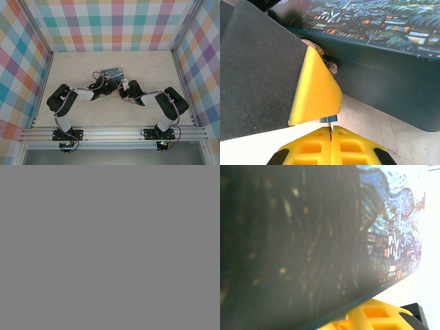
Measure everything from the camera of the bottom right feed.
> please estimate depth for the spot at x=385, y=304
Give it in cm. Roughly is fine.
Its depth is about 7 cm.
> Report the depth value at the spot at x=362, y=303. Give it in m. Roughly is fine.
It's roughly 0.07 m from the lens.
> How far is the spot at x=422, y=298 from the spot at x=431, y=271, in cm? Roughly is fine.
My estimate is 11 cm.
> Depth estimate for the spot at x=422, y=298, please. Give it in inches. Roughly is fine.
That's 21 in.
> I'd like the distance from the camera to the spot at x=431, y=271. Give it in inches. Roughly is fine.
Estimated at 21 in.
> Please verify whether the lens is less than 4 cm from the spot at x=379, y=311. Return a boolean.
False
